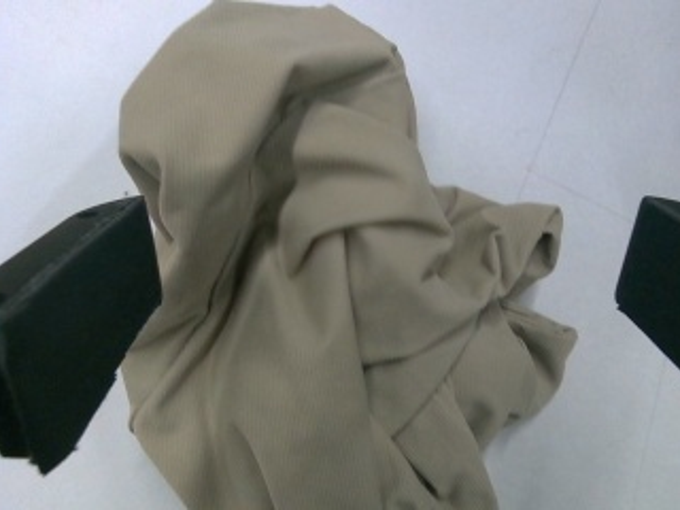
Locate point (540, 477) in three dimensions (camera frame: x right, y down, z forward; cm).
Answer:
(8.3, 9.2, 18.6)

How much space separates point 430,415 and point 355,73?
0.12 metres

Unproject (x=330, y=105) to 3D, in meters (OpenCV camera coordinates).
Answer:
(-0.003, -0.049, 0.150)

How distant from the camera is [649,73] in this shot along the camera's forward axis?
0.28 metres

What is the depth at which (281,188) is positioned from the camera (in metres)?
0.16

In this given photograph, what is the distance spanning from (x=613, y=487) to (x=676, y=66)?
253 millimetres

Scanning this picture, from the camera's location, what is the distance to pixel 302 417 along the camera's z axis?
132 millimetres

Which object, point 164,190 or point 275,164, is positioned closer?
point 164,190

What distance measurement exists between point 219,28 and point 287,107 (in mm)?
33

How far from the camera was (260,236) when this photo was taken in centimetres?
16.0

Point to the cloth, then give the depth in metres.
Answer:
(334, 296), 0.138 metres

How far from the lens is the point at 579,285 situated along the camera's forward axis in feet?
0.72

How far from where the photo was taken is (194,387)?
0.16 meters

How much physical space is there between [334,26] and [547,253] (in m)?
0.12

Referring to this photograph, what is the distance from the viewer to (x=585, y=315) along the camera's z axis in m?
0.21

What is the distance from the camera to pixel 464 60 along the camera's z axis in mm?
265

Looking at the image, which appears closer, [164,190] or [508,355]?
[164,190]

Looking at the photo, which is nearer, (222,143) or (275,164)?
(222,143)
